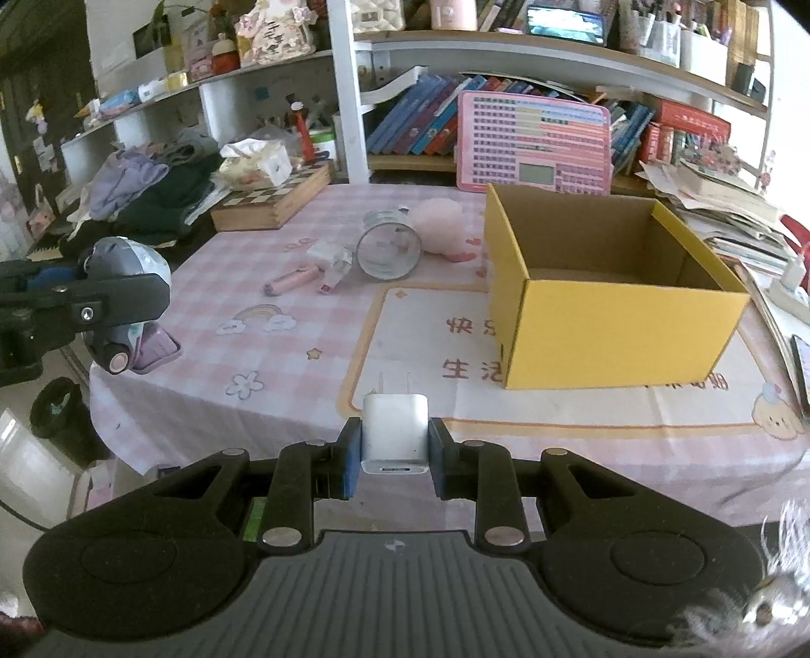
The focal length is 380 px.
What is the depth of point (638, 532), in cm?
4.9
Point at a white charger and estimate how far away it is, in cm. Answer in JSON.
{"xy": [395, 419], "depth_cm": 13.8}
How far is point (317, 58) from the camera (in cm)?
83.8
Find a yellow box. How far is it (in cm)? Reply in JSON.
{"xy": [606, 291], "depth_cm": 24.3}
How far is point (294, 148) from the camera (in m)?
0.77
